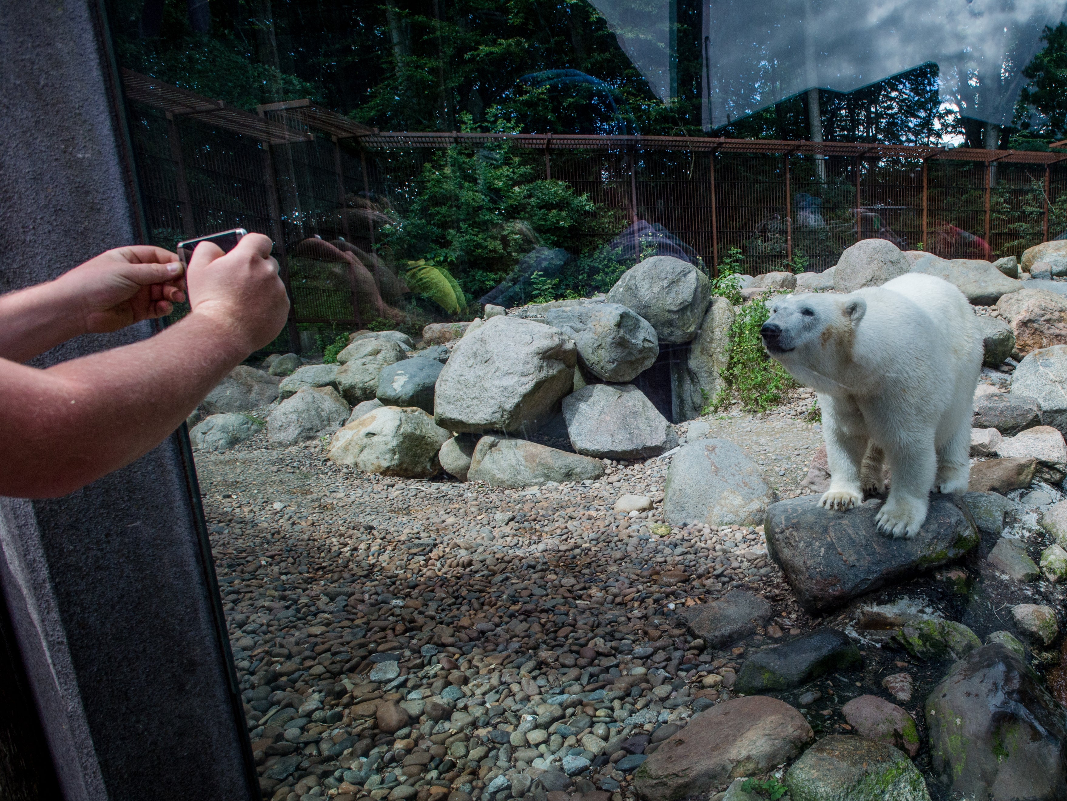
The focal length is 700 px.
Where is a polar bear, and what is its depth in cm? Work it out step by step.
Location: (886, 388)
Opposite edges: (858, 290), (922, 523)
Size in the image = √((922 - 858)² + (523 - 290)²) = 242 px
Actual size ≈ 120.7 cm
Distance = focal length × actual size / size in the image = 700 × 120.7 / 242 = 349.1 cm
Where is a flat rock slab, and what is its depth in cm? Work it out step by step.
Location: (858, 546)
Opposite edges: (770, 555), (977, 535)
Size in the image = √((977 - 770)² + (555 - 535)²) = 208 px
Actual size ≈ 98.8 cm
Distance = focal length × actual size / size in the image = 700 × 98.8 / 208 = 332.5 cm
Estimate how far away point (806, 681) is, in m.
2.79
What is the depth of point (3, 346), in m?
1.93
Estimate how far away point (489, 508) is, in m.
3.15
